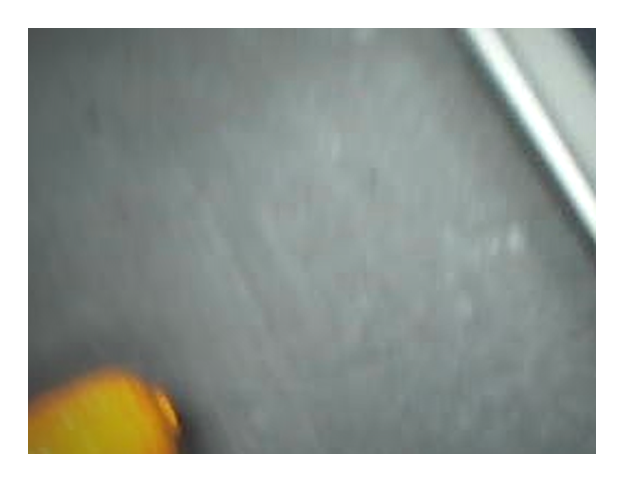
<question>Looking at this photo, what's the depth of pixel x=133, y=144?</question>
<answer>About 412 millimetres</answer>
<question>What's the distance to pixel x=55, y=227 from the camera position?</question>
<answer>About 388 millimetres</answer>
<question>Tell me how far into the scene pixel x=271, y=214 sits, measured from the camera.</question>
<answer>About 413 millimetres</answer>
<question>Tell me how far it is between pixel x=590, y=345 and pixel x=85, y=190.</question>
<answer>About 221 millimetres</answer>
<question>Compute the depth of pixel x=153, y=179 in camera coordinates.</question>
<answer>About 407 millimetres</answer>
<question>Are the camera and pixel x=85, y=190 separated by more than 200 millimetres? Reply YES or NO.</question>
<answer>YES</answer>
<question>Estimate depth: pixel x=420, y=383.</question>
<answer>About 397 millimetres</answer>
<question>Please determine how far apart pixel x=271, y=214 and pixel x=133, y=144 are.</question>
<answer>About 64 millimetres</answer>
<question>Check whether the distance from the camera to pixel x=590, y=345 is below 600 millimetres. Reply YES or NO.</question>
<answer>YES</answer>
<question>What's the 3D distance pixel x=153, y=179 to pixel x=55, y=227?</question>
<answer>About 45 millimetres</answer>
